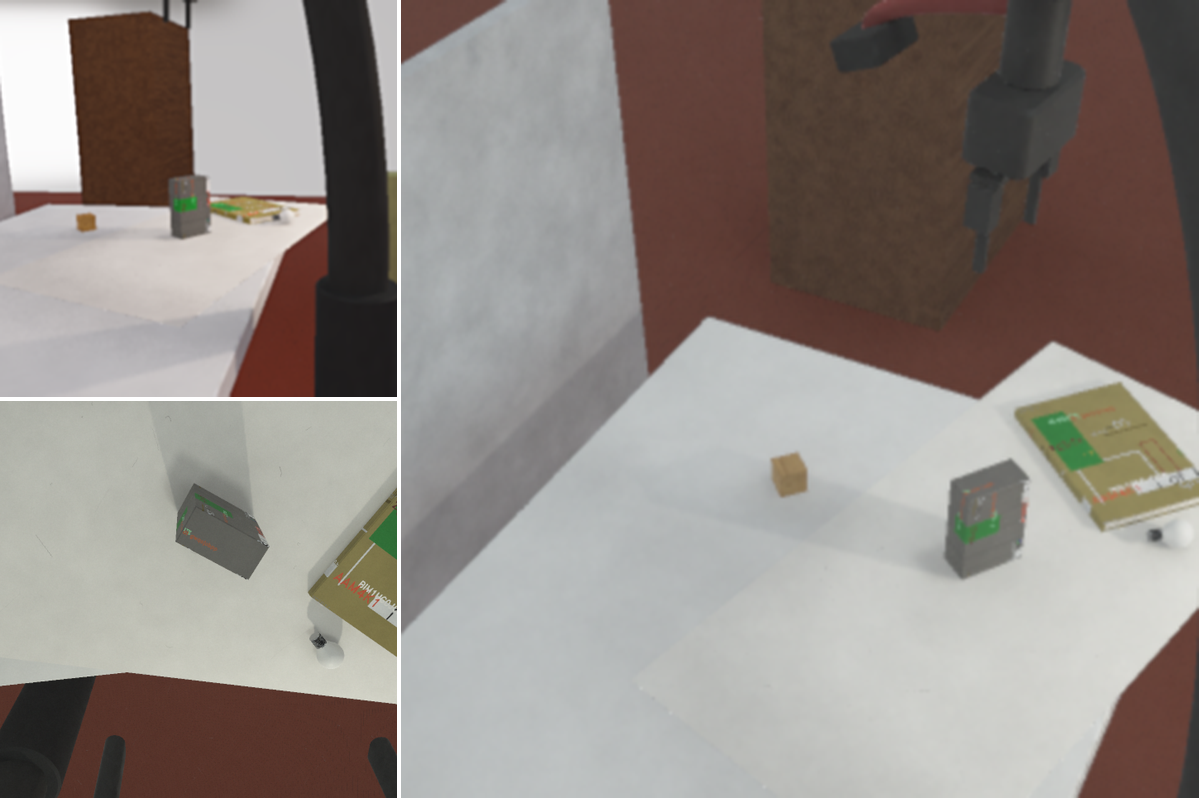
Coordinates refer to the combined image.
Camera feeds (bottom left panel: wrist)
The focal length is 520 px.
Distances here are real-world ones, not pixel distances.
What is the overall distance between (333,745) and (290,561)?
118.6 cm

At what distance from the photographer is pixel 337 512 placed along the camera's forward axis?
474mm

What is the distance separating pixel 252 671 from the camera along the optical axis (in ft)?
1.75

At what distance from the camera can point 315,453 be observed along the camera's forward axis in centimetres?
45.4

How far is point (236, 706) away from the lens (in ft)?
4.86

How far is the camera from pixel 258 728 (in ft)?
4.95

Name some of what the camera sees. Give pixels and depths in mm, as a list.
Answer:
- box (220, 531): 378 mm
- bulb (327, 652): 502 mm

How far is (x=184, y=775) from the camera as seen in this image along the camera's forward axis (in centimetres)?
156.8

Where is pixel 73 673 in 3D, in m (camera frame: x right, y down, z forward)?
(-0.129, 0.076, 0.531)

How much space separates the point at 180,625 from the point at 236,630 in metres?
0.06

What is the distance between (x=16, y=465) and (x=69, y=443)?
5.2 centimetres

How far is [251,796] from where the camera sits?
63.09 inches

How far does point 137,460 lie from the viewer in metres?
0.45

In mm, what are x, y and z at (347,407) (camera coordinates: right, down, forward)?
(124, -161, 440)
